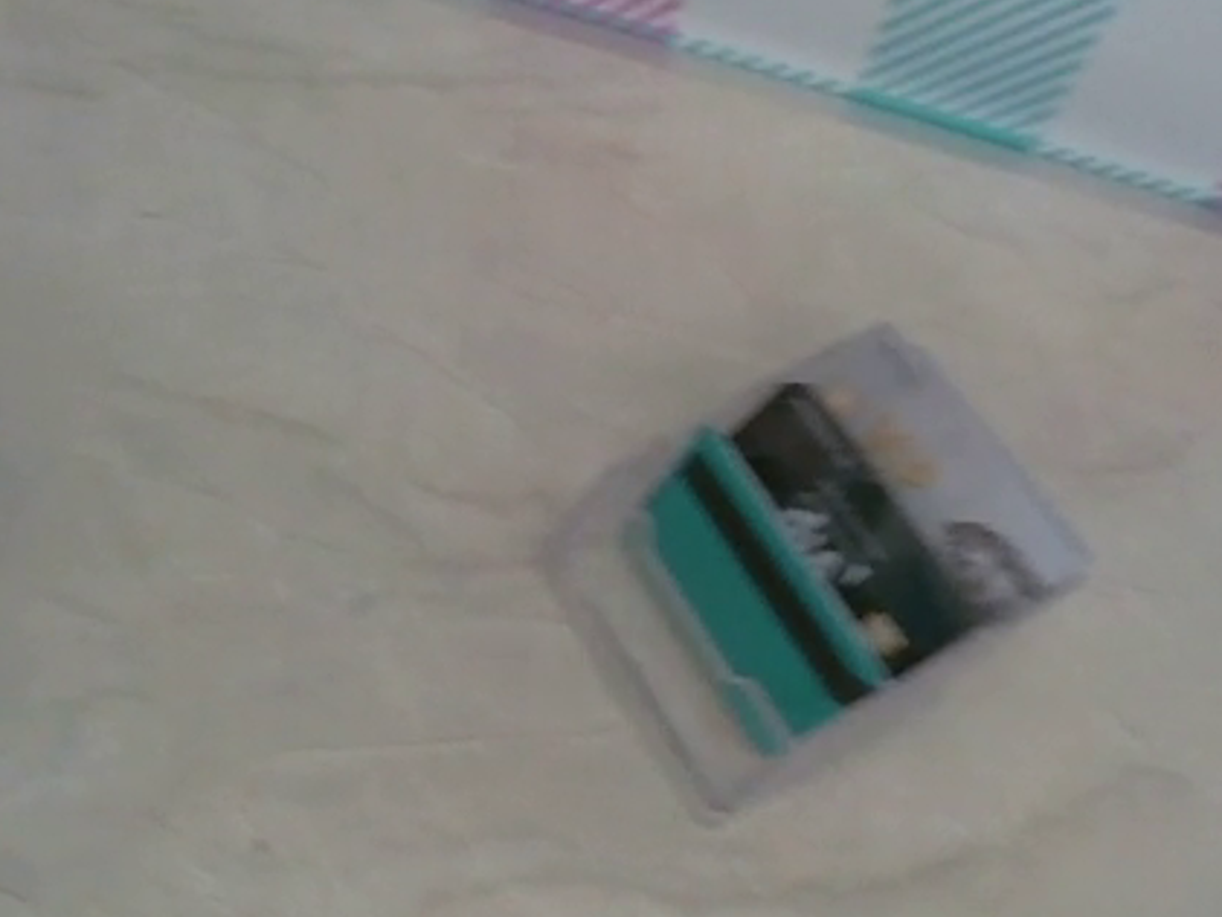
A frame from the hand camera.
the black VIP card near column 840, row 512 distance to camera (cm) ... 34
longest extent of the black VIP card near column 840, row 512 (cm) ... 9
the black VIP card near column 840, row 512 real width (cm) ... 3
